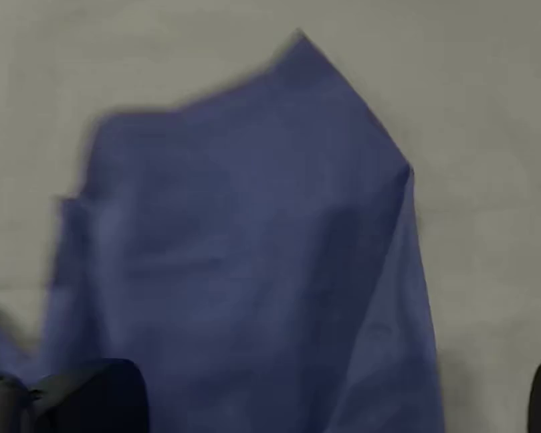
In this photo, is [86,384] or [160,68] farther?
[160,68]

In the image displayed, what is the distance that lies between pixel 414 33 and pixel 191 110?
11.2 cm

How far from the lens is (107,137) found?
0.169 metres

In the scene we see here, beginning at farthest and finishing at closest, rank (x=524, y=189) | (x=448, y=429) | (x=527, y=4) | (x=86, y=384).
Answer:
1. (x=527, y=4)
2. (x=524, y=189)
3. (x=448, y=429)
4. (x=86, y=384)

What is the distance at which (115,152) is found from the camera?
164mm

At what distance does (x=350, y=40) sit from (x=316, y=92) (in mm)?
36

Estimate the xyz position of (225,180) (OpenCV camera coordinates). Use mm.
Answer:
(-18, -14, 147)

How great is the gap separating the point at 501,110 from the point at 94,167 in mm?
180

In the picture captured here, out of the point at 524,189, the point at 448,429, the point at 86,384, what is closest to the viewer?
the point at 86,384

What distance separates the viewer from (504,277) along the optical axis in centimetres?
10.8

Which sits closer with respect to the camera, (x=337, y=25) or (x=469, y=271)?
(x=469, y=271)

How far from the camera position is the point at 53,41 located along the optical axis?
0.750 feet

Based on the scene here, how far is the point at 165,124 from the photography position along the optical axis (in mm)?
165

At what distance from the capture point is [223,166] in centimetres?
15.0

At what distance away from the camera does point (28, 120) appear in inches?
7.67

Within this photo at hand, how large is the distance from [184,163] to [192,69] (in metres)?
0.055

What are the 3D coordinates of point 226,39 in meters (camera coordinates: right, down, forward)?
(-0.025, -0.090, 0.182)

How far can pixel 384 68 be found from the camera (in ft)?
0.504

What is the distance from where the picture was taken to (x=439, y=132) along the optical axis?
135 mm

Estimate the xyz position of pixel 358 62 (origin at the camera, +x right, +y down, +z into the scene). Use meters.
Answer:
(0.038, -0.069, 0.158)

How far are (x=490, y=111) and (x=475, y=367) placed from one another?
10.1 centimetres

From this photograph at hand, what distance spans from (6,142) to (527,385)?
275mm

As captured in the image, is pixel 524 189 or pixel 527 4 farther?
pixel 527 4
